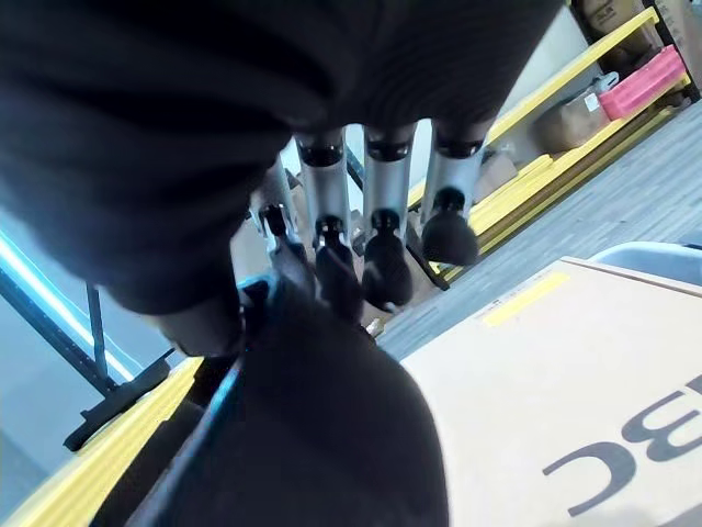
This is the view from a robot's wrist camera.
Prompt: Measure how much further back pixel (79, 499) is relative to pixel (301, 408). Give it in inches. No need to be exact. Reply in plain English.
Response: About 12 inches.

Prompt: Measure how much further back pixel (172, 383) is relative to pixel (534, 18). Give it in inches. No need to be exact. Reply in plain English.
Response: About 22 inches.

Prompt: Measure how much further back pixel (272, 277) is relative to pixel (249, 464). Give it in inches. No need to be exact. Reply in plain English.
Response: About 1 inch.

